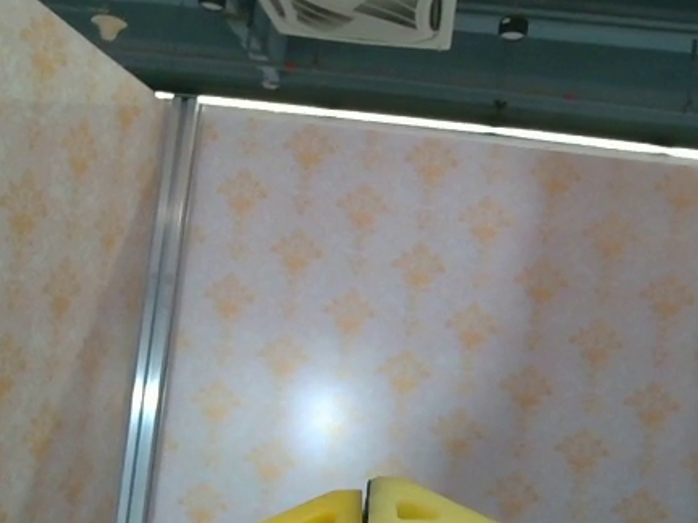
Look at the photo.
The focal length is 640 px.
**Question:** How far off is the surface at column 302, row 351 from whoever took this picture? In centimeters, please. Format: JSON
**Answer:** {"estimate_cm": 73.8}

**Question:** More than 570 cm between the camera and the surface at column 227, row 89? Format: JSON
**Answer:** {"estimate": false}

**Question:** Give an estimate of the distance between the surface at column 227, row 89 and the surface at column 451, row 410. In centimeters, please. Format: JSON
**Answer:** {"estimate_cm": 322.9}

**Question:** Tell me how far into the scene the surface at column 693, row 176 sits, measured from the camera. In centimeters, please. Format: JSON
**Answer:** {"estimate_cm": 70.9}

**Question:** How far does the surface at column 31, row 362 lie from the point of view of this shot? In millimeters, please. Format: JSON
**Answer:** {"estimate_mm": 516}

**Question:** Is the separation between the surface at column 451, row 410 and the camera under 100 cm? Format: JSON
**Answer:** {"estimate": true}

